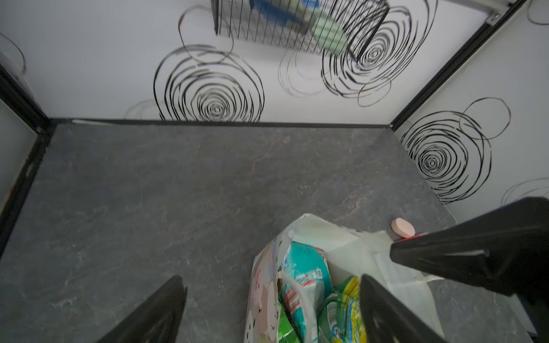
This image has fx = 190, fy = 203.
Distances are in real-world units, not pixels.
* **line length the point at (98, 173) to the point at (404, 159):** 95 cm
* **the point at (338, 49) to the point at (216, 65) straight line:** 32 cm
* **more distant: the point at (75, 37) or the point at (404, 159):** the point at (404, 159)
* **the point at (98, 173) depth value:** 44 cm
